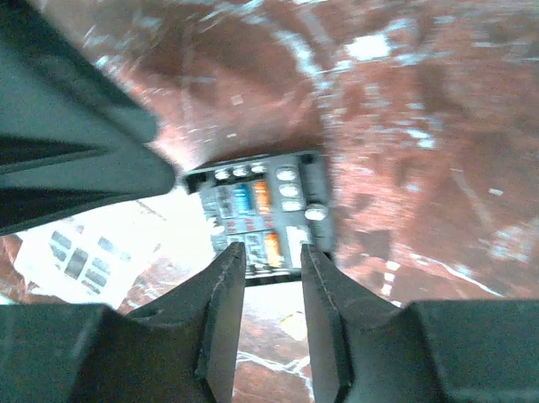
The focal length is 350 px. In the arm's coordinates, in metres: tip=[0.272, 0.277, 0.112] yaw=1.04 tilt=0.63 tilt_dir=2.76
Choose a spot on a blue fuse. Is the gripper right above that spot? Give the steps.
Blue fuse: pixel (242, 195)
Going straight down, the gripper lands at: (280, 205)
Gap right in the picture ≈ -0.024 m
Gap up in the picture ≈ 0.006 m
Picture right, in the arm's axes = (cos(yaw), sin(yaw)) = (cos(1.04), sin(1.04)) = (0.506, 0.862)
Picture up, in the arm's axes = (-sin(yaw), cos(yaw)) = (-0.862, 0.506)
Move = gap right × picture right + gap up × picture up = -0.024 × (0.506, 0.862) + 0.006 × (-0.862, 0.506) = (-0.017, -0.018) m
New position = tip + move = (0.272, 0.277) + (-0.017, -0.018) = (0.255, 0.259) m
Distance to move = √((-0.017)² + (-0.018)²) = 0.025 m
Lined up (within 0.02 m)? 0.025 ≥ 0.02, so no
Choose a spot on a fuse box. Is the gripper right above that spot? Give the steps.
Fuse box: pixel (266, 203)
Going straight down, the gripper lands at: (280, 205)
Gap right in the picture ≈ -0.009 m
Gap up in the picture ≈ 0.001 m
Picture right, in the arm's axes = (cos(yaw), sin(yaw)) = (cos(1.04), sin(1.04)) = (0.506, 0.862)
Picture up, in the arm's axes = (-sin(yaw), cos(yaw)) = (-0.862, 0.506)
Move = gap right × picture right + gap up × picture up = -0.009 × (0.506, 0.862) + 0.001 × (-0.862, 0.506) = (-0.005, -0.007) m
New position = tip + move = (0.272, 0.277) + (-0.005, -0.007) = (0.267, 0.270) m
Distance to move = √((-0.005)² + (-0.007)²) = 0.009 m
Lined up (within 0.02 m)? 0.009 < 0.02, so yes
